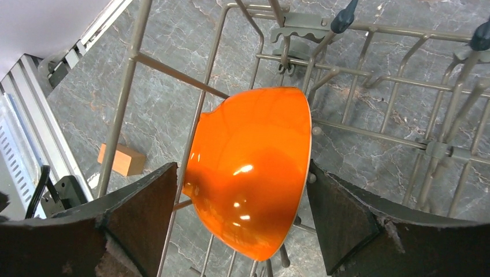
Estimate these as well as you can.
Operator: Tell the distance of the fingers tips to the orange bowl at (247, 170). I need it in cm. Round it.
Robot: 2 cm
